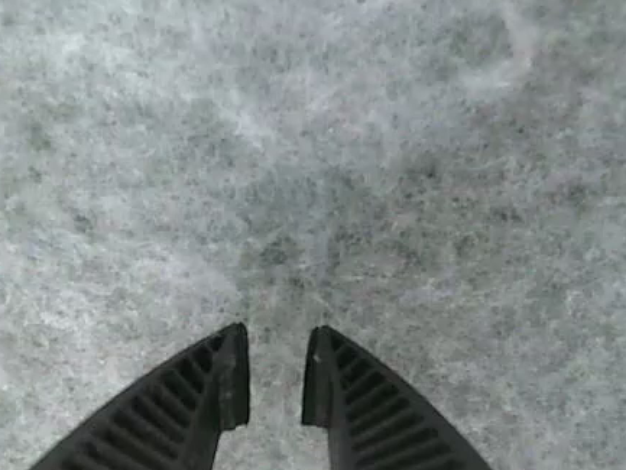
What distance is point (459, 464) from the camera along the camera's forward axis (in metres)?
0.093

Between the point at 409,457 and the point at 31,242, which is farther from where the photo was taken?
the point at 31,242

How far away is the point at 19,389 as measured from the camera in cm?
13.6

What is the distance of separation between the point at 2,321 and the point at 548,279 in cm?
11.4

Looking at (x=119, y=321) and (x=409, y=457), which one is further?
(x=119, y=321)

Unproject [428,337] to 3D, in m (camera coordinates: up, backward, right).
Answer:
(-0.022, -0.139, 0.025)

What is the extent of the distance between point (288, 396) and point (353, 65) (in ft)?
0.230

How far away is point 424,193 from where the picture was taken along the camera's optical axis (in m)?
0.135

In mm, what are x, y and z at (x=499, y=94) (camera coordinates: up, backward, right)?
(28, -133, 38)

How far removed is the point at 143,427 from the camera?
95 mm

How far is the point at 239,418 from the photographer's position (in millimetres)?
116

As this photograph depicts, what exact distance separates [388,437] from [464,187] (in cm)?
5.8

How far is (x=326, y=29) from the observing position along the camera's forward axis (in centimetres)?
12.9

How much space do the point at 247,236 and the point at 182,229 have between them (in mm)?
13

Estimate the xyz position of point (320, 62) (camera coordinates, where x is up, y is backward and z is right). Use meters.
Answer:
(0.034, -0.130, 0.001)

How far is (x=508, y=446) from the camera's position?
14.4 centimetres

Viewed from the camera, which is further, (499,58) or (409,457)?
(499,58)

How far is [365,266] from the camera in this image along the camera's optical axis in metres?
0.136

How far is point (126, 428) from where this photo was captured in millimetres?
97

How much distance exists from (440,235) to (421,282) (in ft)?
0.035

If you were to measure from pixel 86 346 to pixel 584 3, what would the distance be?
0.403 feet
